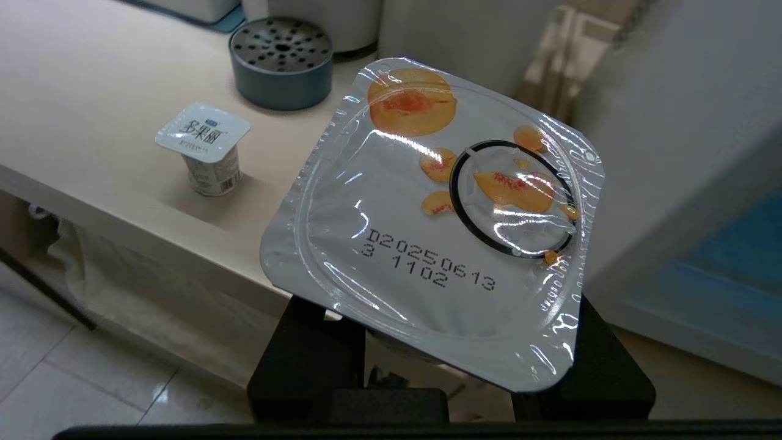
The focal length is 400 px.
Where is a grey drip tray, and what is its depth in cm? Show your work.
Pixel: (282, 61)
Endpoints: (232, 63), (332, 63)
Span in pixels = 332 - 232 = 100 px
True span ≈ 11.3 cm
Depth = focal length × true span / span in pixels = 400 × 11.3 / 100 = 45.2 cm
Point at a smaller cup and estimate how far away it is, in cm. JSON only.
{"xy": [204, 150], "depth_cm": 34.3}
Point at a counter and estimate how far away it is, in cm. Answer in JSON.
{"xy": [92, 91], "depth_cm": 44.1}
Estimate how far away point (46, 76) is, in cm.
44.2
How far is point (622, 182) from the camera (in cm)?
31.7
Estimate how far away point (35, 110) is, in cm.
41.1
